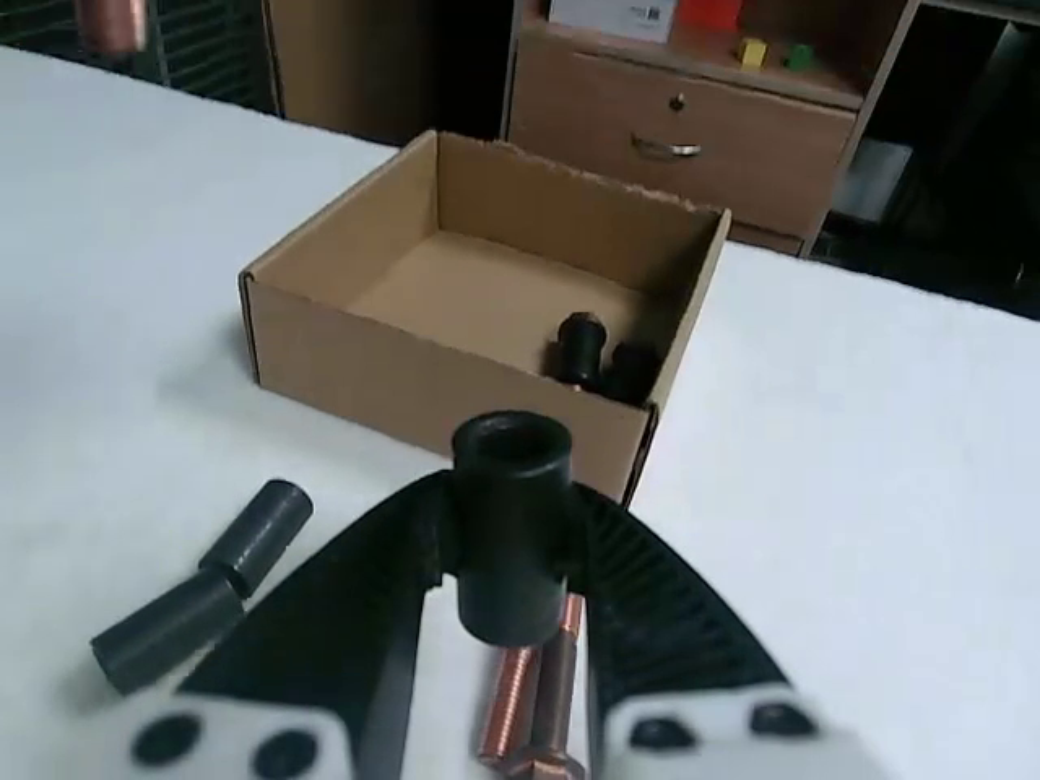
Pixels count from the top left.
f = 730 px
what is distance between the box located at x=489, y=293 and the loose copper bolt located at x=528, y=701
No need to be exact.
Answer:
About 8 inches apart.
The upright black sleeve located at x=512, y=489 or the loose copper bolt located at x=528, y=701: which one is farther away from the camera?
Answer:
That's the loose copper bolt.
Do you know how wide the box located at x=489, y=293 is? No need to be exact.
Answer:
roughly 6 inches
Find the depth of the box located at x=489, y=293. No need to be exact.
Answer:
Looks like 14 inches.
